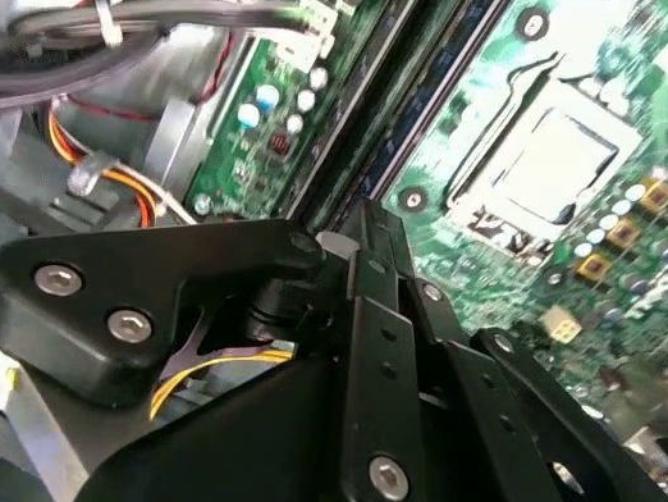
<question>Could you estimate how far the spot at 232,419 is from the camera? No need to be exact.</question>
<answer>~7 centimeters</answer>
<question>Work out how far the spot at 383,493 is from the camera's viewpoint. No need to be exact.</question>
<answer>~6 centimeters</answer>
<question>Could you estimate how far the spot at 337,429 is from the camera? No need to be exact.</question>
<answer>~7 centimeters</answer>
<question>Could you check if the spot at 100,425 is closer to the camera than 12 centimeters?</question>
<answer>Yes</answer>
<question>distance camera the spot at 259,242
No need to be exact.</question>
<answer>~11 centimeters</answer>
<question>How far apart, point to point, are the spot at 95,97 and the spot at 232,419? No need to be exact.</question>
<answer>~17 centimeters</answer>
